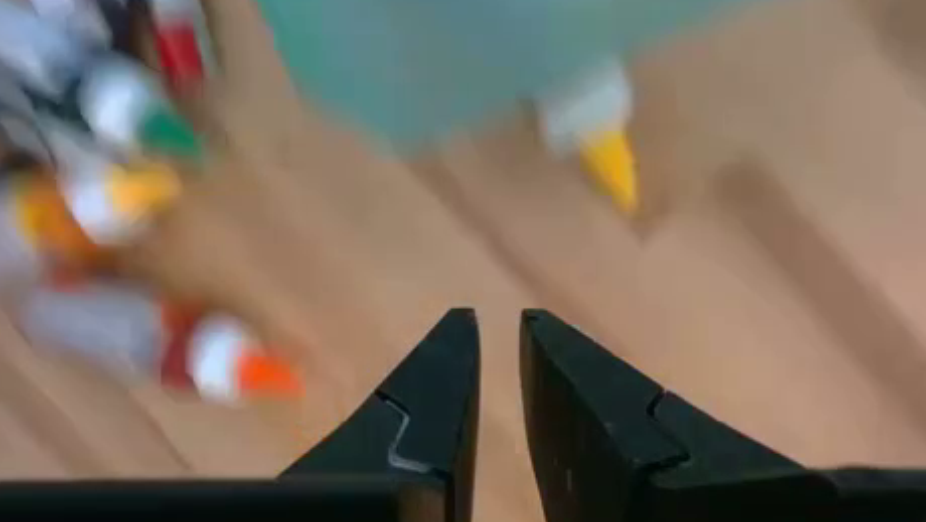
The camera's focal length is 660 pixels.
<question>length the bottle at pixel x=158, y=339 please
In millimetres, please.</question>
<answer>It's 122 mm long.</answer>
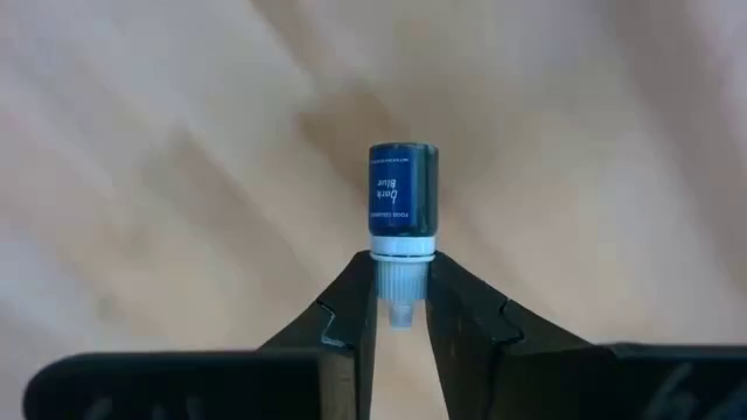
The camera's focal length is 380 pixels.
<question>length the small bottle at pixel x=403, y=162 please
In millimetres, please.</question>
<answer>It's 51 mm long.</answer>
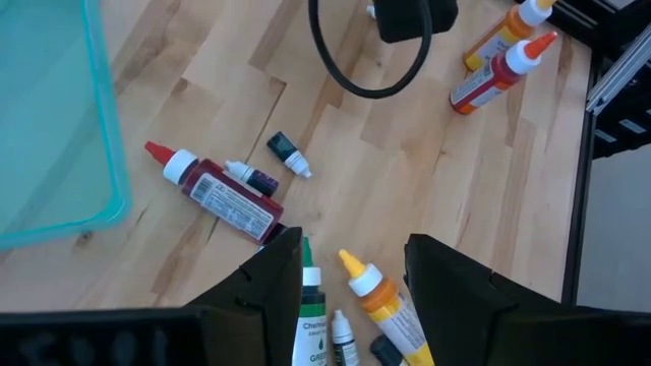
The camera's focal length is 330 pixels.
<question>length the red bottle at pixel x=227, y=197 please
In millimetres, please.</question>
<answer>It's 120 mm long.</answer>
